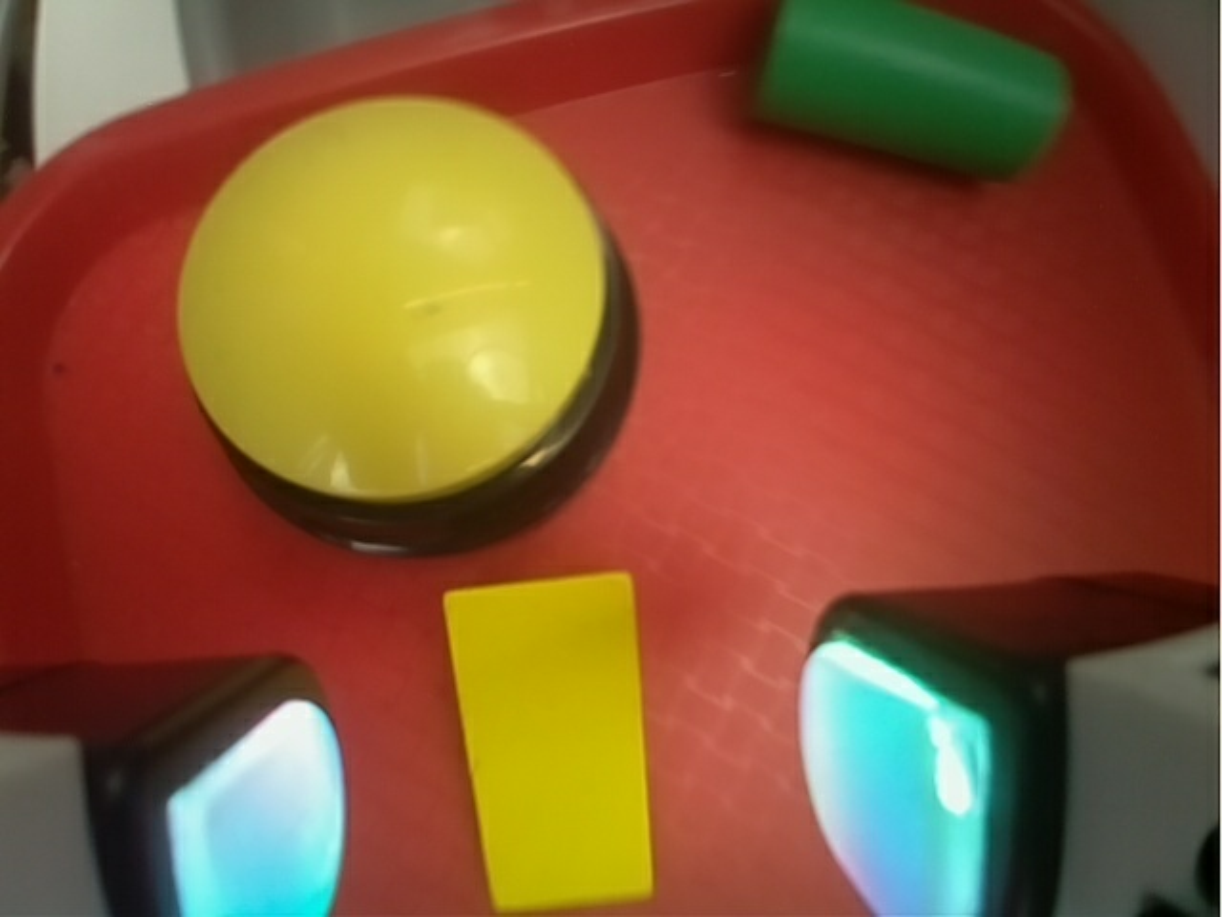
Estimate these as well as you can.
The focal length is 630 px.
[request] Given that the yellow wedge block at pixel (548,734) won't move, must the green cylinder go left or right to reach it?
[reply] left
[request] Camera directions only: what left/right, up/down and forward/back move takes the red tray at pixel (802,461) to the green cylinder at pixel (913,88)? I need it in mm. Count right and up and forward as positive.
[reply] [21, 75, -10]
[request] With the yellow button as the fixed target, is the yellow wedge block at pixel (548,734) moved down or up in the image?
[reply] up
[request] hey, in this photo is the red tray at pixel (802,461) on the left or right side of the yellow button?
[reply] right
